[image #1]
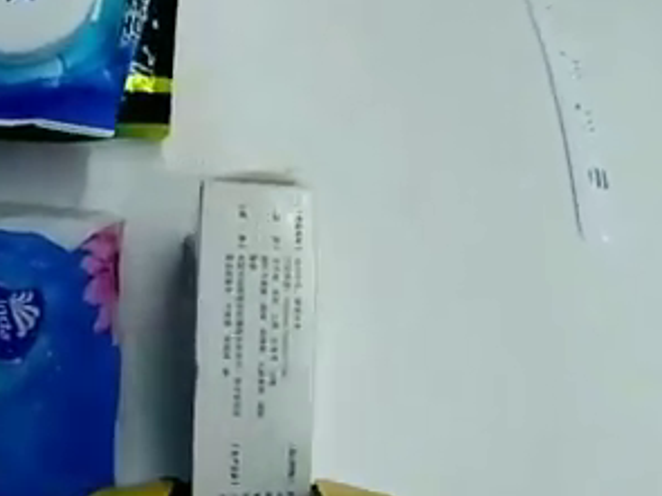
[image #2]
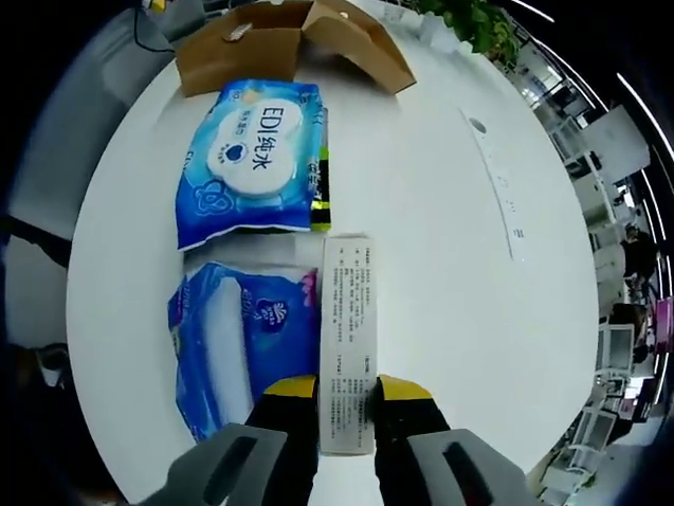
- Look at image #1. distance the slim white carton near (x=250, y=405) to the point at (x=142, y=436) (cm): 7
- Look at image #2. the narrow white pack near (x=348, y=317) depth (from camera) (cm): 11
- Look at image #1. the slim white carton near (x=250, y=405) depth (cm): 10
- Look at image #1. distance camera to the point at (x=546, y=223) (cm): 25
